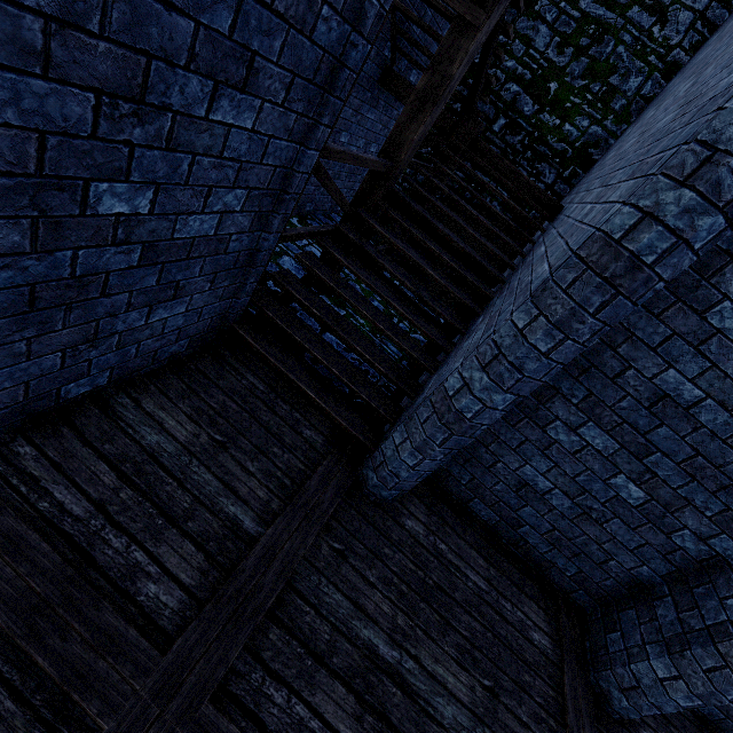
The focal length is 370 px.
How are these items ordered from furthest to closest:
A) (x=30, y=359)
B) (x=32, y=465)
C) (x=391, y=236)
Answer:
(x=391, y=236), (x=32, y=465), (x=30, y=359)

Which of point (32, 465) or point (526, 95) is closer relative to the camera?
point (32, 465)

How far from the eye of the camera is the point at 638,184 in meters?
2.28

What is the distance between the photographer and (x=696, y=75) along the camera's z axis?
4035 millimetres

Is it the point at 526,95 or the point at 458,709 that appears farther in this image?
the point at 526,95

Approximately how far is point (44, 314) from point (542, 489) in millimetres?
4269

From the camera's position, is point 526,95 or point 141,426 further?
point 526,95

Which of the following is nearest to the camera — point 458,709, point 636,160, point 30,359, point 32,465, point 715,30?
point 30,359

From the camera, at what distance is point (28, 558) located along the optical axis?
2.00 m

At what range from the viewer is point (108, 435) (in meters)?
2.68

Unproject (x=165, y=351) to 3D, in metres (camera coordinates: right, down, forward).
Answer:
(-1.76, -0.14, 3.21)

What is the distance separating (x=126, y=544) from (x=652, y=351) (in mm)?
4051

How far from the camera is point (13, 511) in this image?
6.88ft

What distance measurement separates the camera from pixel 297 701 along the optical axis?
2240mm

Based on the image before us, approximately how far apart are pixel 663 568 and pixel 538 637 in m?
1.39

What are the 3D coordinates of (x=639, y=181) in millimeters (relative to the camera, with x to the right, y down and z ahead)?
(1740, -1178, 2334)

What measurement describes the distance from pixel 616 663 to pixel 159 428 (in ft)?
15.4

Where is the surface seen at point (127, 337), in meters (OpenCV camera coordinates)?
(-1.74, -0.21, 2.67)

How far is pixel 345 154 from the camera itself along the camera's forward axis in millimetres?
3539

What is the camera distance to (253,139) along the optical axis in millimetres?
2299

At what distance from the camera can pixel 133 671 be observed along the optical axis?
1.93m

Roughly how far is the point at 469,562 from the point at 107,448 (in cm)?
343

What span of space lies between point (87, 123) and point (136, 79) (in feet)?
0.90
